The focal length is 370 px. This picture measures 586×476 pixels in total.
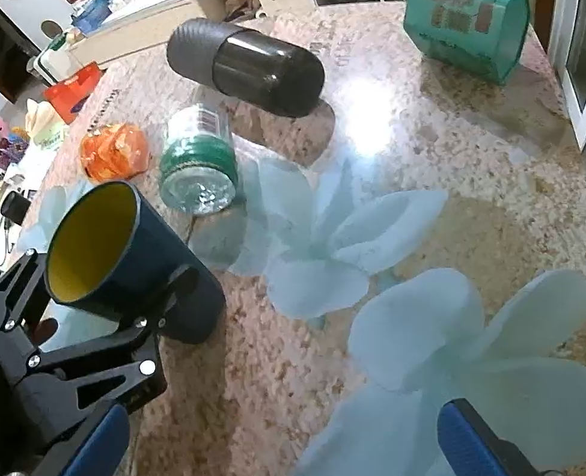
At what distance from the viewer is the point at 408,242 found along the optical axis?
0.819 ft

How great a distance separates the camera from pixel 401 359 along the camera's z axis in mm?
215

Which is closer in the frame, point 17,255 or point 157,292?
point 157,292

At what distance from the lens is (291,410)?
0.220m

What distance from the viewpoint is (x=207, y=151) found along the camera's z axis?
0.888 ft

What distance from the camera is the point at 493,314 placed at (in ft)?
0.688

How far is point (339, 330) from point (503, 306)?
11.1cm

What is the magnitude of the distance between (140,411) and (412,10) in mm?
409

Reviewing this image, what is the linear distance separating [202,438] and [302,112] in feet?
0.935

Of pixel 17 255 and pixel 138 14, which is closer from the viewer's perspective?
pixel 17 255

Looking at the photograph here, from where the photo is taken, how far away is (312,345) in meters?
0.236

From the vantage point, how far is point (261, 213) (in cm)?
29.8

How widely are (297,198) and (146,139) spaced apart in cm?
22.2

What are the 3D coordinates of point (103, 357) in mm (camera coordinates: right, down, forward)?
(-93, 55, 155)

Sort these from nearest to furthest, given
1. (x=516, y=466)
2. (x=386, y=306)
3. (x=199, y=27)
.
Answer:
(x=516, y=466)
(x=386, y=306)
(x=199, y=27)

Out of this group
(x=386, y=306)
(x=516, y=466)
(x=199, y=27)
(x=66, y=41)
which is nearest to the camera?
(x=516, y=466)

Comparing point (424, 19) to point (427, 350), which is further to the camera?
point (424, 19)

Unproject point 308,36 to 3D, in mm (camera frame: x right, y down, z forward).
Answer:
(19, -249, 403)

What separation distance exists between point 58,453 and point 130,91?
20.69 inches

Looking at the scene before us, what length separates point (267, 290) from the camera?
0.868 ft

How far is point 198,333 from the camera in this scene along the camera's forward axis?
0.248 meters

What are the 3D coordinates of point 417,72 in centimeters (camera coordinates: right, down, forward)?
(12.1, -16.8, 32.6)

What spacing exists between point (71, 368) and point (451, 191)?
0.887 feet
